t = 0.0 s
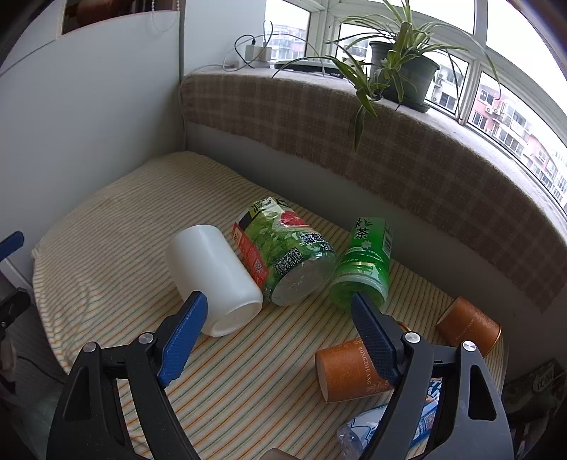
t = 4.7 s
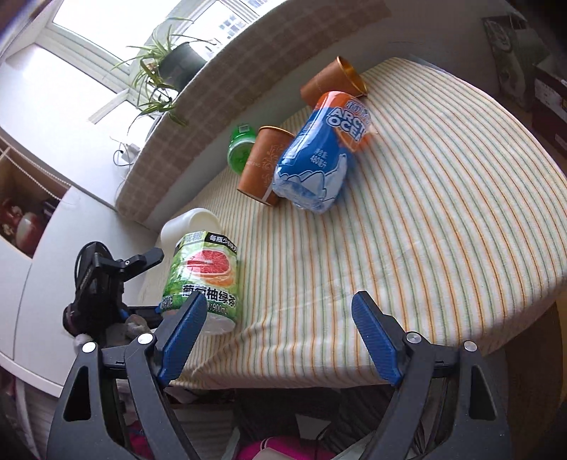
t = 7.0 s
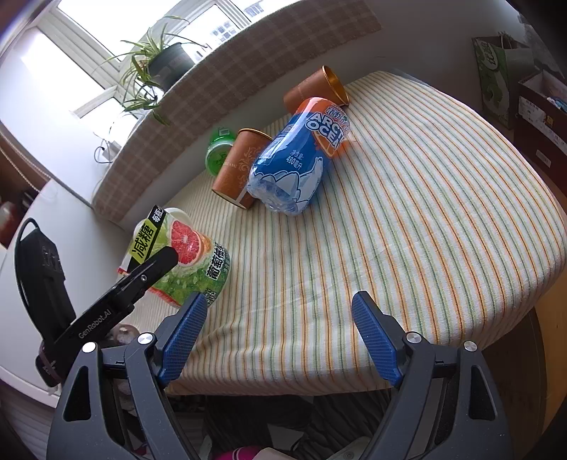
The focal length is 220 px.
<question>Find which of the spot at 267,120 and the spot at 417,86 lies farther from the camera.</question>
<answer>spot at 267,120</answer>
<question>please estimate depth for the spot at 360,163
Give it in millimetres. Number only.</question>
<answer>205</answer>
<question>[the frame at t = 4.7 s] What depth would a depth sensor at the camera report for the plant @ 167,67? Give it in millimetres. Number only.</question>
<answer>381</answer>
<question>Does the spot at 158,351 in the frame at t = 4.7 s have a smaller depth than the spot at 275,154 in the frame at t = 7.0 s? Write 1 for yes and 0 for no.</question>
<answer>1</answer>
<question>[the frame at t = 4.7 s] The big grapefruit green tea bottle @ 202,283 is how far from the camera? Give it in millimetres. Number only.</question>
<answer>181</answer>
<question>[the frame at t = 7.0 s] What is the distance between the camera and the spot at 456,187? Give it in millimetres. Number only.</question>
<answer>130</answer>
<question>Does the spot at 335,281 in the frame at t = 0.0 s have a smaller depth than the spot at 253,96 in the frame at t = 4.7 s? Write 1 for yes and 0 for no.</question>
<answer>1</answer>
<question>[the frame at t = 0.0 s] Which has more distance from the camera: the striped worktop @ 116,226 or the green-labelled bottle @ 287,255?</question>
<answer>striped worktop</answer>
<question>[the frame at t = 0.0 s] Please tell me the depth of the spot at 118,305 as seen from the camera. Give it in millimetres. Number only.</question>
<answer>205</answer>
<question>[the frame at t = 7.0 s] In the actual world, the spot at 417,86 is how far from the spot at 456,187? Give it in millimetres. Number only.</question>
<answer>197</answer>
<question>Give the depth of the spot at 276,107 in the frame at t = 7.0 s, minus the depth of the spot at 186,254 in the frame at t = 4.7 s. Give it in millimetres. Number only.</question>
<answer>201</answer>
